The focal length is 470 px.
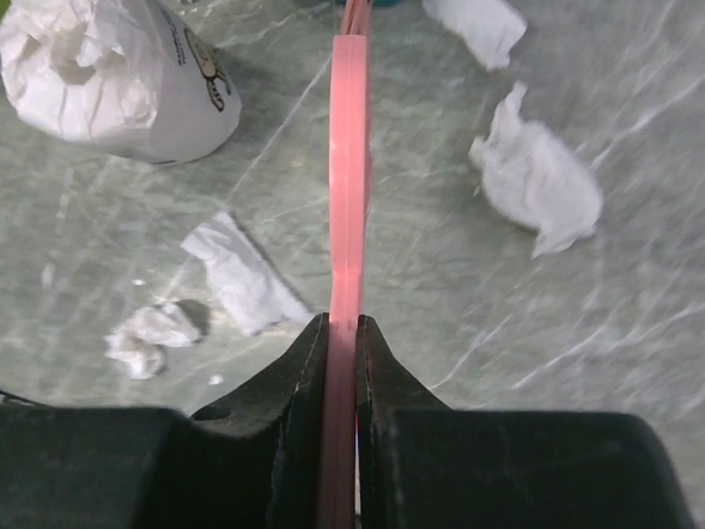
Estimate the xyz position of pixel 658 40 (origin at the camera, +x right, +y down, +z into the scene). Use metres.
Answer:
(0.223, -0.164, 0.336)

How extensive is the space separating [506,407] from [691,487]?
148 mm

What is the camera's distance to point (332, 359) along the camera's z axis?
0.386ft

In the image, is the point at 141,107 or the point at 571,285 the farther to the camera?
the point at 571,285

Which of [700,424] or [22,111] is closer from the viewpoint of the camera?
[22,111]

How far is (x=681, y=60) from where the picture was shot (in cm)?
33.5

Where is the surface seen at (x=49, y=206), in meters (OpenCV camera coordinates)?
(-0.265, -0.051, 0.414)

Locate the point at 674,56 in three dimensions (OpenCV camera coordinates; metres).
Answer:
(0.234, -0.151, 0.335)

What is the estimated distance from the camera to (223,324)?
39.6 cm

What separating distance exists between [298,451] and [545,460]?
4.2 centimetres

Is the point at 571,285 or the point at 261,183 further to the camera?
the point at 261,183

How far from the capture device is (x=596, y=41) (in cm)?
34.2

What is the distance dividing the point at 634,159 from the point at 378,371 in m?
0.336

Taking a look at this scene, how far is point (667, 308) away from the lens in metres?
0.344

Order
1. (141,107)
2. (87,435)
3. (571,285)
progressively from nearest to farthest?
(87,435) → (141,107) → (571,285)

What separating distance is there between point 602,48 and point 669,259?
16.4 centimetres

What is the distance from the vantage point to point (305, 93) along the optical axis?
376 millimetres

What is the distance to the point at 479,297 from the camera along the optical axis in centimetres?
36.4

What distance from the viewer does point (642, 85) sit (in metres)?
0.339

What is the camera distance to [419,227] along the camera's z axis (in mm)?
368

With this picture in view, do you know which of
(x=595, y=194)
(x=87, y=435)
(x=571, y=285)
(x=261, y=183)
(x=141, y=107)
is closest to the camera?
(x=87, y=435)

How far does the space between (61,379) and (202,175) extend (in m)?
0.225

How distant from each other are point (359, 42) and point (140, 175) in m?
0.321
